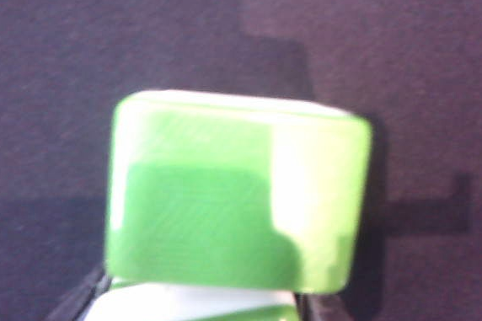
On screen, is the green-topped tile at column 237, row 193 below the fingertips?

no

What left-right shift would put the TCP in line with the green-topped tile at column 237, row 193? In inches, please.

0.3 in to the right

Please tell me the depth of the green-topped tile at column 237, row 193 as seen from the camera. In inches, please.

roughly 2.6 in

